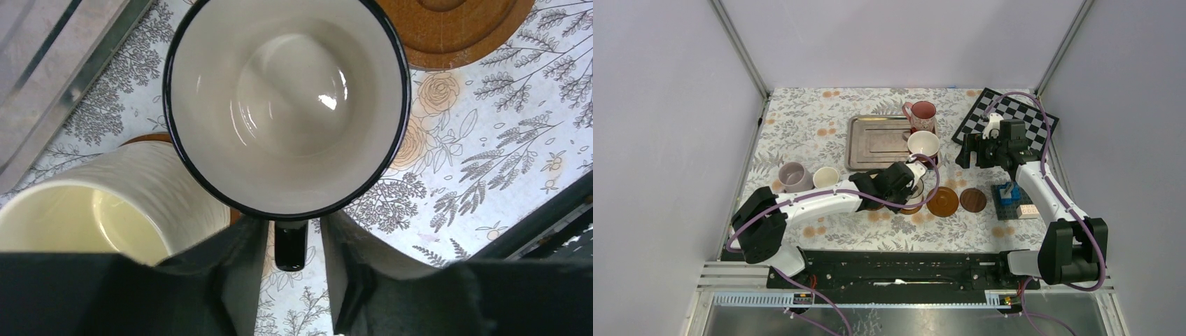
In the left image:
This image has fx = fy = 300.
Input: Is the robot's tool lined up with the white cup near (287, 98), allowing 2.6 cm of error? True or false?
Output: False
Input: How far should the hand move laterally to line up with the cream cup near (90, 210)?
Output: 14.0 cm left, more or less.
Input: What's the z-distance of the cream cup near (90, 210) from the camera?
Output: 20.5 cm.
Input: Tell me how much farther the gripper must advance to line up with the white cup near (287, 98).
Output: 2.5 cm ahead.
